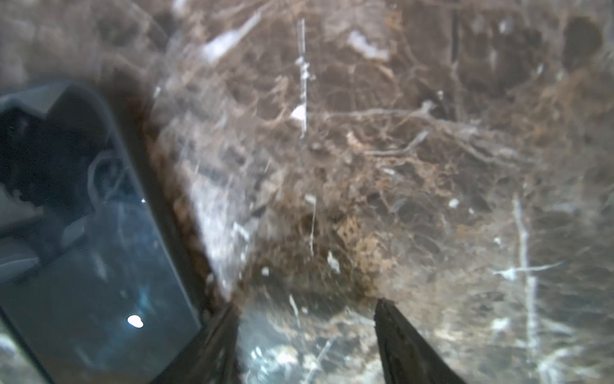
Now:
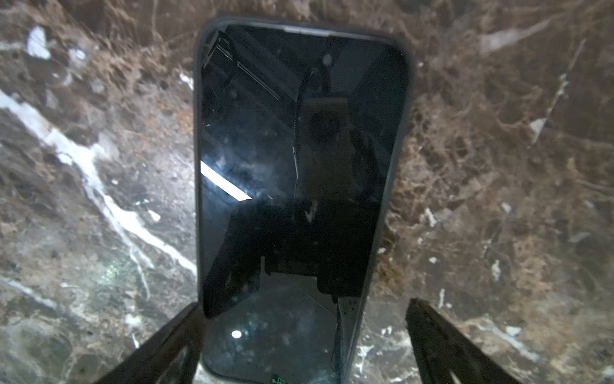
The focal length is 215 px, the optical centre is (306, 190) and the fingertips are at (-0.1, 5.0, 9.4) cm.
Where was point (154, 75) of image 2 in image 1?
out of view
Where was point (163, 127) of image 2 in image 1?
out of view
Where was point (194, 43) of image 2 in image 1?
out of view
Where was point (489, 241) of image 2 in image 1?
[312, 237]
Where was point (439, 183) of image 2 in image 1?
[233, 196]
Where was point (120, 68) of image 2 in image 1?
out of view
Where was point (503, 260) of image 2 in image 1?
[335, 250]
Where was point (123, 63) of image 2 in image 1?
out of view
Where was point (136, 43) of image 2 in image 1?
out of view
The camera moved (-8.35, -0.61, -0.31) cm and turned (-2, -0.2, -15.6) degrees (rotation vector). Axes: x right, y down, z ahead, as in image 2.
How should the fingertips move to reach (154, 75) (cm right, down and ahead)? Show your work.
Same point in image 1: out of view, so can't triangulate
Depth ≈ 8.2 cm
Right of the camera ≈ -5.8 cm
Down from the camera ≈ -4.1 cm
Offset = (right, down, depth) - fingertips = (-5.8, -4.1, 8.2) - (-0.1, 5.0, 9.4) = (-5.7, -9.1, -1.2) cm
Between the fingers? no
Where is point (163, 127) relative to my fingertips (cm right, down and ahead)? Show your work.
Same point in image 1: out of view, so can't triangulate
Depth ≈ 8.7 cm
Right of the camera = (x - centre x) * depth / focal length = (163 - 306) * 8.7 / 215 = -5.8 cm
Down from the camera = (y - centre y) * depth / focal length = (127 - 190) * 8.7 / 215 = -2.5 cm
Offset = (right, down, depth) - fingertips = (-5.8, -2.5, 8.7) - (-0.1, 5.0, 9.4) = (-5.7, -7.5, -0.7) cm
Between the fingers? no
